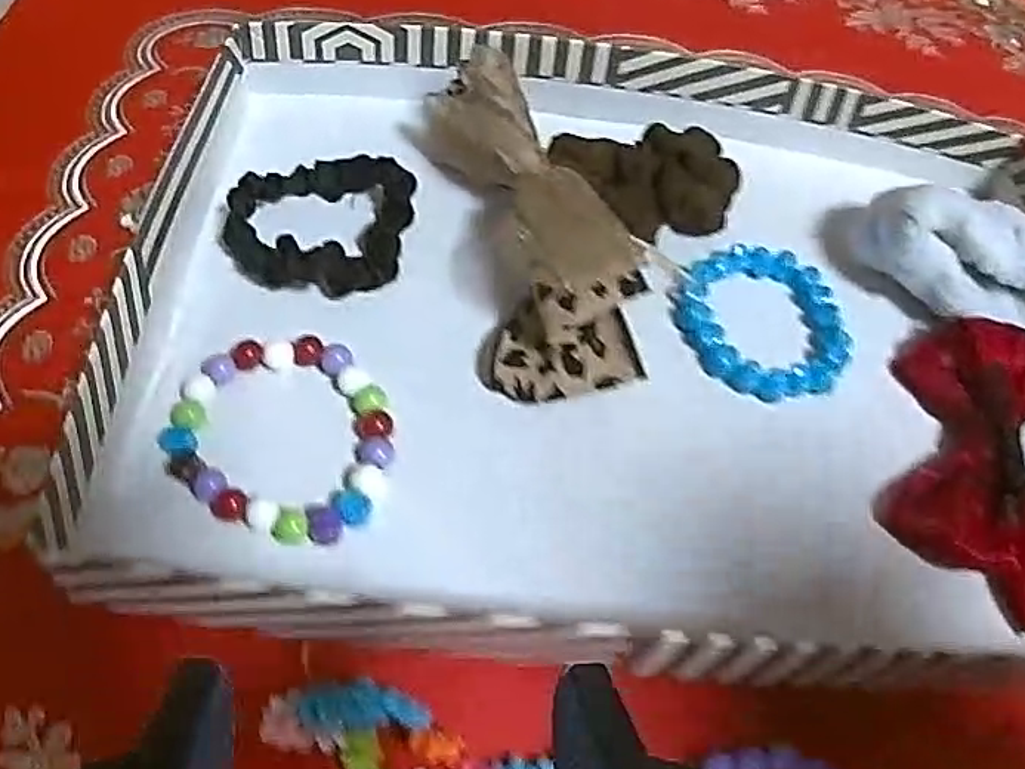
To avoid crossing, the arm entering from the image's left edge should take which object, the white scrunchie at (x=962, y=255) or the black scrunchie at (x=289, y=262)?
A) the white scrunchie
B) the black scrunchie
B)
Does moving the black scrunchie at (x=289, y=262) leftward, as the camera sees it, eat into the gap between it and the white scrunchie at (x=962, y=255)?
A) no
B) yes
A)
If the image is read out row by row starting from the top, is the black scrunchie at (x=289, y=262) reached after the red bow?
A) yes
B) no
B)
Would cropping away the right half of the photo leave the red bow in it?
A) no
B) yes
A)
